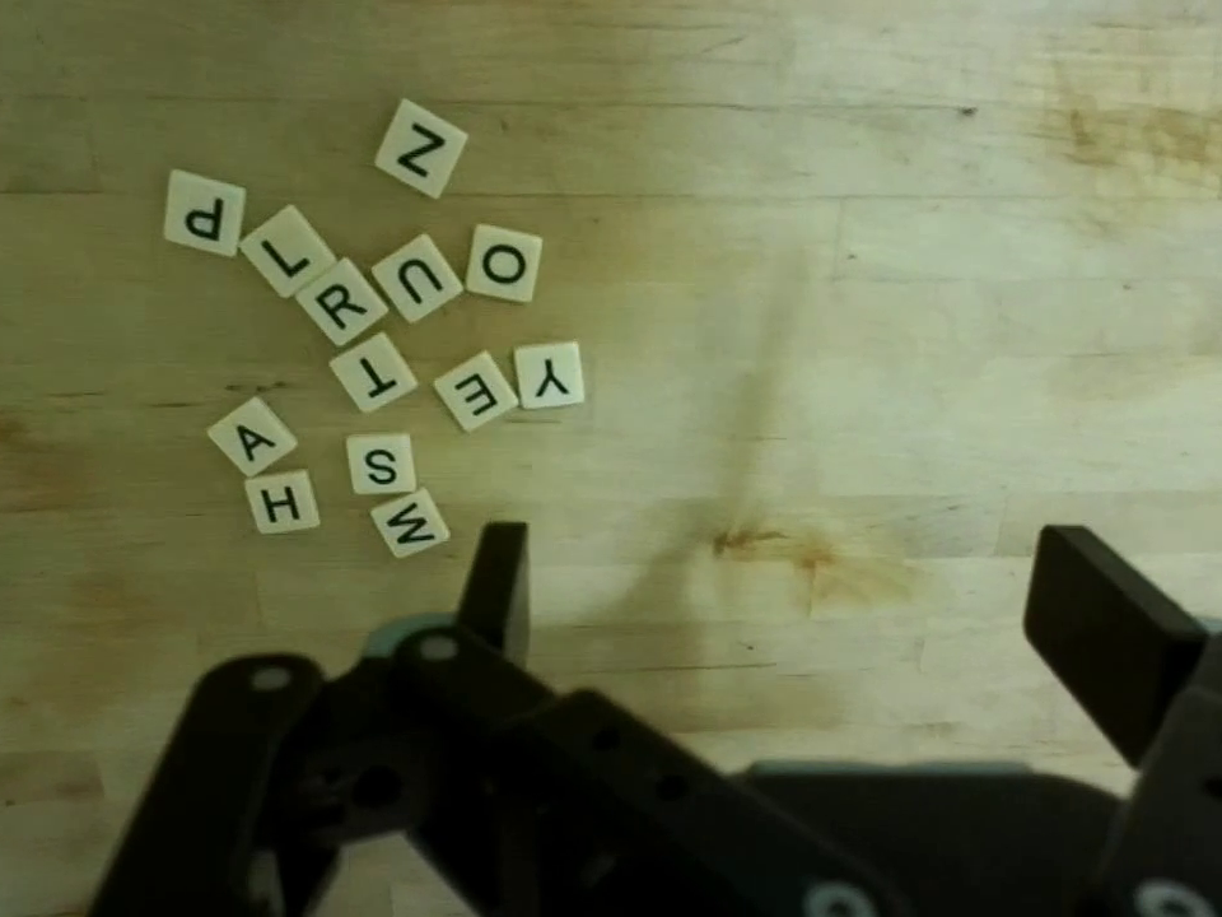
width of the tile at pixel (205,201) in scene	2.0 cm
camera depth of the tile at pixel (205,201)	24.5 cm
